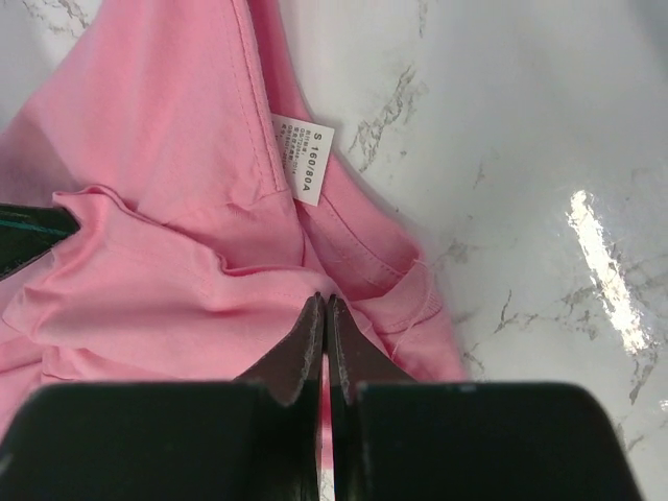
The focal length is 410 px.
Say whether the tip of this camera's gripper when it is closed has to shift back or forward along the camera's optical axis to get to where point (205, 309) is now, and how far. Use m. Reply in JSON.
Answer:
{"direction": "forward", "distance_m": 0.032}

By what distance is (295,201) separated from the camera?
0.168m

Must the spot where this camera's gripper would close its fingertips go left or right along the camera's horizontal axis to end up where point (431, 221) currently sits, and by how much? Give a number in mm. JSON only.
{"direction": "right", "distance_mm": 39}

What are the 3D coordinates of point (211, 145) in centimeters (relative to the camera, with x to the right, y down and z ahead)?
(-4.9, -4.3, 16.5)

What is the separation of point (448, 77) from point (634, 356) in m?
0.111

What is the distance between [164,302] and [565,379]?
0.556 feet

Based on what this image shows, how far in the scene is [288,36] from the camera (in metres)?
0.159

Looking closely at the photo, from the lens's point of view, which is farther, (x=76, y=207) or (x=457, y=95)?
(x=76, y=207)

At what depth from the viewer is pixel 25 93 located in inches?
8.98

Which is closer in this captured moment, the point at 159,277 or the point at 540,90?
the point at 540,90

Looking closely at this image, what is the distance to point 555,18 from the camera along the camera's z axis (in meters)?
0.124

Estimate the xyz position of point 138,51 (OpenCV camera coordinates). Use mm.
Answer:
(-82, -85, 171)

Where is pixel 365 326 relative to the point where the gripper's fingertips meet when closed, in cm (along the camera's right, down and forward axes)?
(1.5, 0.8, 0.7)

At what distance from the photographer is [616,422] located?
137 millimetres

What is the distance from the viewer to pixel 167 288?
19.0cm

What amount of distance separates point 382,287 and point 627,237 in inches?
3.23

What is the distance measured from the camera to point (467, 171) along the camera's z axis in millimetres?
142

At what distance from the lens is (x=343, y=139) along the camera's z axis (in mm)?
158

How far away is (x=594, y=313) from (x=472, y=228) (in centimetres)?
4.8

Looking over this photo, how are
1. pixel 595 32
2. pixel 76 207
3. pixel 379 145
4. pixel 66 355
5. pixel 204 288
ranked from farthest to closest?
pixel 66 355, pixel 76 207, pixel 204 288, pixel 379 145, pixel 595 32

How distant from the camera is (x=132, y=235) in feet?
0.638

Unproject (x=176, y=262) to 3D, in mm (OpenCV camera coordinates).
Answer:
(-71, 5, 186)

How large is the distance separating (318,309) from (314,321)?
0.046ft

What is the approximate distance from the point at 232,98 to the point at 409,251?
90 millimetres

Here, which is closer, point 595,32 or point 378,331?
point 595,32

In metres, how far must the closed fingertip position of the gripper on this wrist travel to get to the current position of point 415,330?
0.035

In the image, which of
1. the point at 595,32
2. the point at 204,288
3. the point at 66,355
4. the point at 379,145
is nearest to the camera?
the point at 595,32
